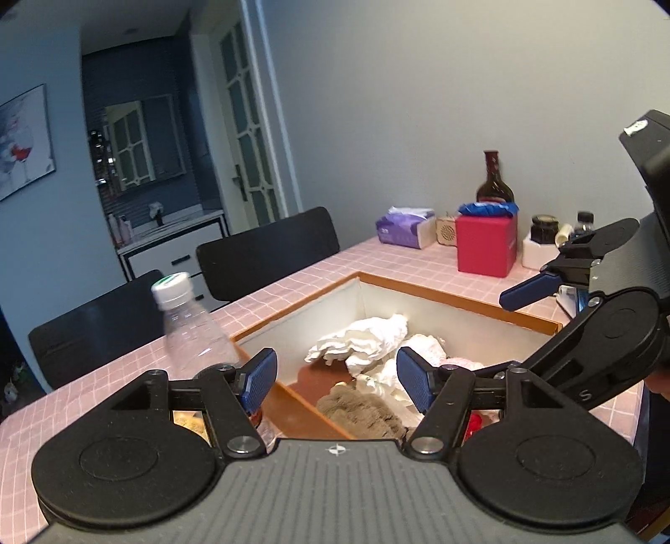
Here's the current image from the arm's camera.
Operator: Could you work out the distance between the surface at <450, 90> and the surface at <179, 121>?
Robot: In the real scene, the surface at <450, 90> and the surface at <179, 121> are separated by 221.1 cm, point to point.
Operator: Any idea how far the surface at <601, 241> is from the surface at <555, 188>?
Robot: Straight-line distance, the surface at <601, 241> to the surface at <555, 188>: 54.0 cm.
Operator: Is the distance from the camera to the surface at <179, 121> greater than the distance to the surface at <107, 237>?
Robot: Yes.
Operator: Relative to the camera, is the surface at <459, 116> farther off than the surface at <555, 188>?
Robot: Yes.
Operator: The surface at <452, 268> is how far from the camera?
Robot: The distance between the camera and the surface at <452, 268> comes out to 66.5 cm.
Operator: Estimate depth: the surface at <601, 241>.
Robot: The surface at <601, 241> is at a depth of 14.2 cm.
